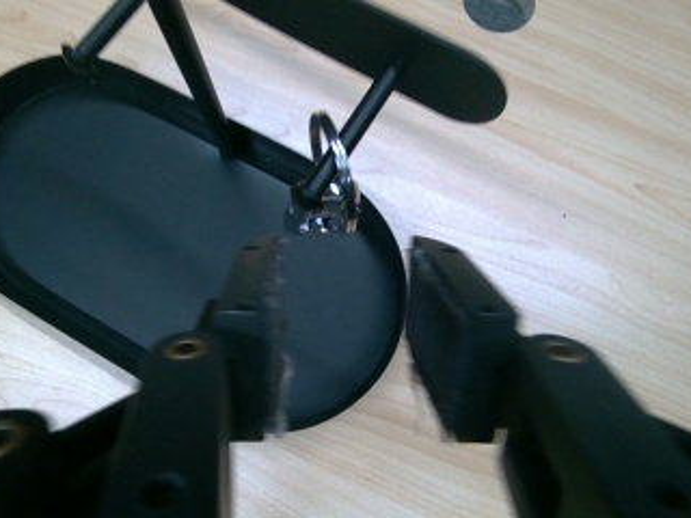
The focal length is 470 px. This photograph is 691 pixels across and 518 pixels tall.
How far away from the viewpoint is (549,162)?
0.32 meters

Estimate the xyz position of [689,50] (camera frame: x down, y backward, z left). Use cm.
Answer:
(-14.1, -33.6, -23.2)

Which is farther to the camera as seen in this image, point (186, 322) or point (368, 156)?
point (368, 156)

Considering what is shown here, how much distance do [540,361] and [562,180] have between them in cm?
27.6

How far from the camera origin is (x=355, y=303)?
0.949 feet

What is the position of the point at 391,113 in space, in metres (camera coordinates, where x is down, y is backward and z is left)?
(-0.097, -0.315, -0.030)

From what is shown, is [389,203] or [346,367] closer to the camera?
[346,367]

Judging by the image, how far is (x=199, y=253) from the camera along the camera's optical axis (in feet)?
0.95

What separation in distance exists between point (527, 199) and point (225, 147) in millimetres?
194

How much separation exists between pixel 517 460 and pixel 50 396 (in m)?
0.29

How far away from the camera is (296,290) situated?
0.949ft

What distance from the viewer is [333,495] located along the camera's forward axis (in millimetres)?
269

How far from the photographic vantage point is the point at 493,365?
78 mm

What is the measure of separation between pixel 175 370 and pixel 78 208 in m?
0.28

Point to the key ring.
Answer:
(327, 199)

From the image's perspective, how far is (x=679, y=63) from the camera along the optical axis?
334 millimetres

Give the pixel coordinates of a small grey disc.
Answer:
[502,11]

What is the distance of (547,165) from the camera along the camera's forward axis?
31.6cm
